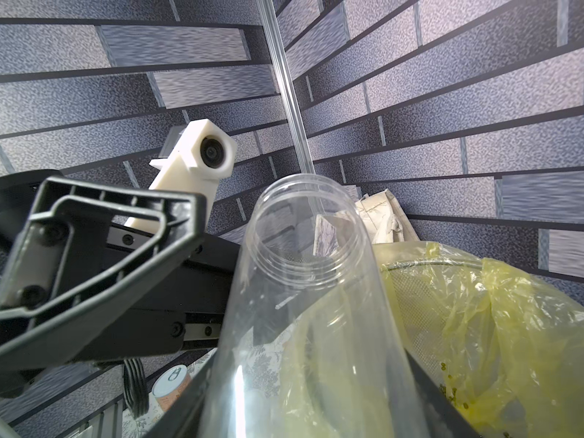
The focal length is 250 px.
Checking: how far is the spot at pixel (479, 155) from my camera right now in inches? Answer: roughly 18.5 inches
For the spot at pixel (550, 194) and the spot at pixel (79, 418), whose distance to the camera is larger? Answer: the spot at pixel (79, 418)
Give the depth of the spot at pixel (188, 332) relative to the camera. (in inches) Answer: roughly 5.1 inches
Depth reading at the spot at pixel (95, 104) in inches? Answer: roughly 23.2 inches
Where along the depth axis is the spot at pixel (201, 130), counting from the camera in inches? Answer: roughly 6.8 inches
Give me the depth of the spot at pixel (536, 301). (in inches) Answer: roughly 8.4 inches
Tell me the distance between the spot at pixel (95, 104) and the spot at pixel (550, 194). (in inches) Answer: roughly 37.1 inches
